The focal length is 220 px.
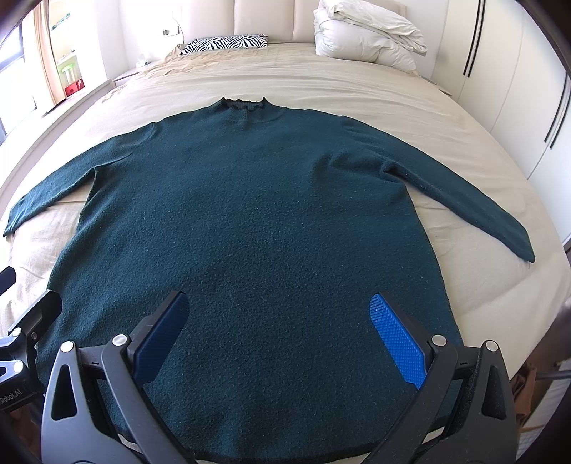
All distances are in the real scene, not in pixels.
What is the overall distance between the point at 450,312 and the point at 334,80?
71.9 cm

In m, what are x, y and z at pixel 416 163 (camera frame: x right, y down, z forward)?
(0.238, -0.119, 0.325)

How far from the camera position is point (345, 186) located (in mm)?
280

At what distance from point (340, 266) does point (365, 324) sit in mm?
64

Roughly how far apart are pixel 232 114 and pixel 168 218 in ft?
0.881

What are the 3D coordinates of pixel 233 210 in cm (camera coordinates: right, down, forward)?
(-5.4, -2.3, 24.9)

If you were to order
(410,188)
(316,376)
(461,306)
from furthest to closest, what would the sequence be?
(410,188)
(461,306)
(316,376)

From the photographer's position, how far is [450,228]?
0.254m

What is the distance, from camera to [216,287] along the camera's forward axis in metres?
0.197

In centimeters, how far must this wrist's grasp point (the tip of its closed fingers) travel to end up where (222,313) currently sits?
8.5

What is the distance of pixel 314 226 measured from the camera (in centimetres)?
24.1

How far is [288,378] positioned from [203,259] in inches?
5.48

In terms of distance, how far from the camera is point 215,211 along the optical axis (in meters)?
0.247

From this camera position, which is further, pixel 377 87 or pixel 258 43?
pixel 258 43

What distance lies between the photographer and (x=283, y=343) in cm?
17.1

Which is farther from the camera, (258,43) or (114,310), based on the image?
(258,43)

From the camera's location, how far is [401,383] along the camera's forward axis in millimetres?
143

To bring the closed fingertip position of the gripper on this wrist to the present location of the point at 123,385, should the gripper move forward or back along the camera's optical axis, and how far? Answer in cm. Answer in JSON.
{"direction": "back", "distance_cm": 8.9}

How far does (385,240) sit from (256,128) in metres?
0.284

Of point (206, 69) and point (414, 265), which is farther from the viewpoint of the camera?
point (206, 69)

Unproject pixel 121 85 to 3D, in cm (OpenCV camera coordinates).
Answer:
(-145.9, -132.7, 127.7)

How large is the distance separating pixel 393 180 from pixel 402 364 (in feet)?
0.930

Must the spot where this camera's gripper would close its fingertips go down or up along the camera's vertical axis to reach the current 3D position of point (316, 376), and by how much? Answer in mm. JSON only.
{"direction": "down", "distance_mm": 85}

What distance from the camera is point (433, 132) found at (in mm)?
429

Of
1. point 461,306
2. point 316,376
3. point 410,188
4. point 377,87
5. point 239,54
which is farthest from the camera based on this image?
point 239,54

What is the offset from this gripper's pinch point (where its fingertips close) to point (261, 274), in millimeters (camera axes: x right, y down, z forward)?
(-20, 5, 78)

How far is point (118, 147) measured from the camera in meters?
0.323
